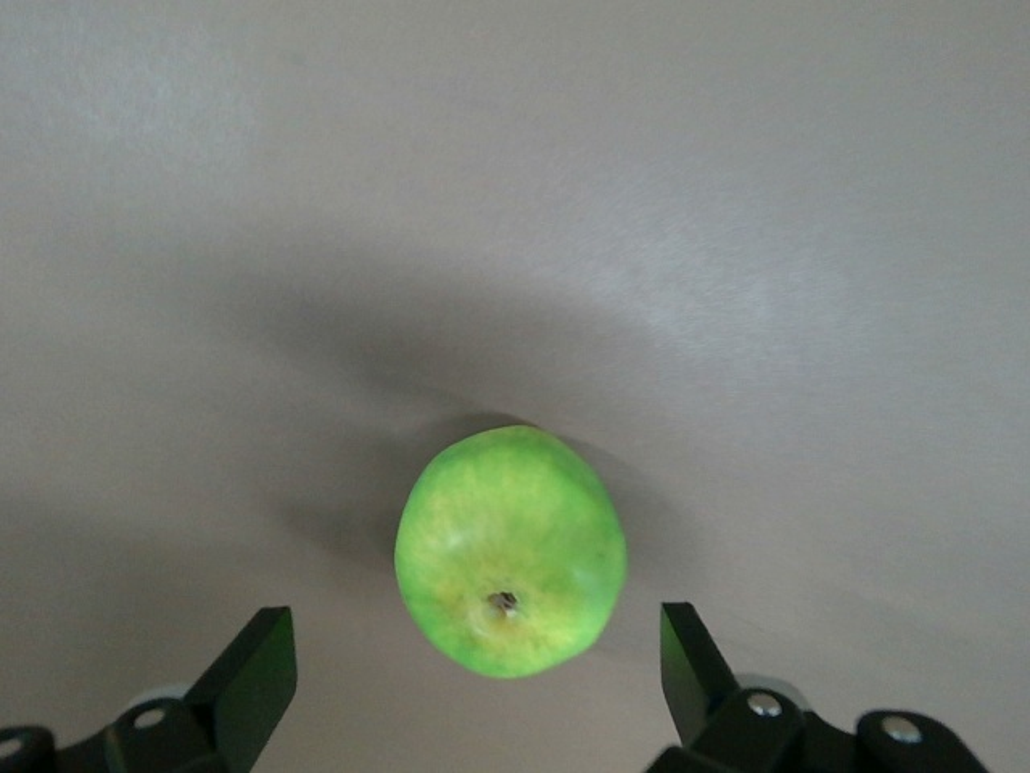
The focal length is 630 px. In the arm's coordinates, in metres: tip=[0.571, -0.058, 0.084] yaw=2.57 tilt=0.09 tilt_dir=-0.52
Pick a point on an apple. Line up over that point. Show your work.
Apple: at (510, 551)
Spot straight below the gripper: (487, 584)
Gap right in the image: about 0.007 m
Gap up in the image: about 0.011 m
Image right, in the arm's axes = (cos(yaw), sin(yaw)) = (cos(2.57), sin(2.57)) = (-0.841, 0.541)
Image up, in the arm's axes = (-sin(yaw), cos(yaw)) = (-0.541, -0.841)
Move = gap right * image right + gap up * image up = 0.007 * (-0.841, 0.541) + 0.011 * (-0.541, -0.841) = (-0.012, -0.005) m
Target = tip + move = (0.571, -0.058) + (-0.012, -0.005) = (0.559, -0.063) m
Length of the move = sqrt((-0.012)^2 + (-0.005)^2) = 0.013 m
Already lined up (within 0.02 m)? 0.013 < 0.02, so yes
